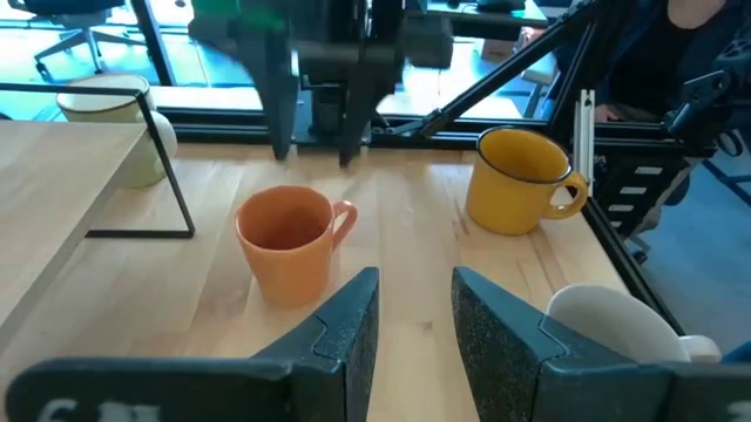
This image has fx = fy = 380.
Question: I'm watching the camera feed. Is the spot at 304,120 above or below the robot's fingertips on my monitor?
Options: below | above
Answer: above

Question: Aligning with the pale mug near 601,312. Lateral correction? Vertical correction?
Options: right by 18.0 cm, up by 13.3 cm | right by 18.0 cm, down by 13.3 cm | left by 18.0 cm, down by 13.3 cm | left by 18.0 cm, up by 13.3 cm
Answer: right by 18.0 cm, down by 13.3 cm

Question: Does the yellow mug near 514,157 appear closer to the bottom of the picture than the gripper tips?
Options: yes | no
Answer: no

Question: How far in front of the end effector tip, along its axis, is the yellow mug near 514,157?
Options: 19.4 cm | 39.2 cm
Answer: 39.2 cm

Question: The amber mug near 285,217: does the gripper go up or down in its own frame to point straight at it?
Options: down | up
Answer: down

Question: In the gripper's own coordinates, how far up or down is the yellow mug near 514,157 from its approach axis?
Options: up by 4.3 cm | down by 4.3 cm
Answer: down by 4.3 cm

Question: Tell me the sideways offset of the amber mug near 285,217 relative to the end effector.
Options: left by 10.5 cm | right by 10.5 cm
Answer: left by 10.5 cm

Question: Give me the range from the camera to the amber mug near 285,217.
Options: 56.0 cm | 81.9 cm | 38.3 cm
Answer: 38.3 cm

